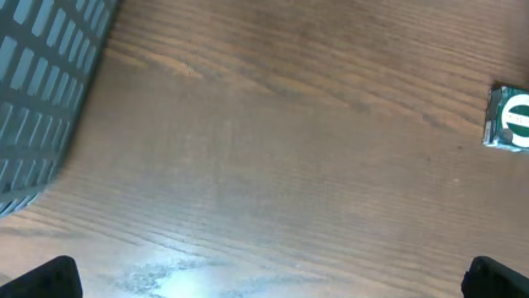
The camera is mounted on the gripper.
The arm's lateral step to align the jaws with the green ointment box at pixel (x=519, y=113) is twenty-eight centimetres to the right.
From the lens, the green ointment box is about forty-four centimetres away.
